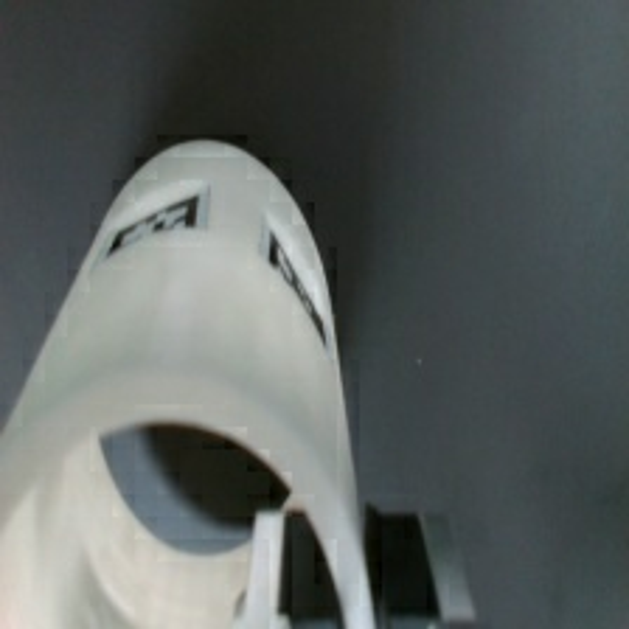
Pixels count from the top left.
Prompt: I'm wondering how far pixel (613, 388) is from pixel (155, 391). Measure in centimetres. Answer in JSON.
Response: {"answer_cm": 16.5}

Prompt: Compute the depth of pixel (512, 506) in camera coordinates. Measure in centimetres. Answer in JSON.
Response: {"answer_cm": 16.9}

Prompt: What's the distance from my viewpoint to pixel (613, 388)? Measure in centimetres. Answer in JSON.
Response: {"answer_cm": 16.5}

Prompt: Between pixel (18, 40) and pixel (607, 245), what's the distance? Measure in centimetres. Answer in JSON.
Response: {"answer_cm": 20.7}

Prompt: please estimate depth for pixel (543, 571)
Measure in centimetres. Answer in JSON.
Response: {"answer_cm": 17.3}

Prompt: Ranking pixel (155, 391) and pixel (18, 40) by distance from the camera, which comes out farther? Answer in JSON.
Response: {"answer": "pixel (18, 40)"}

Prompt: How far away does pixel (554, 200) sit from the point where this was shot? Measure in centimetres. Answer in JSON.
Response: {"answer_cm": 15.7}

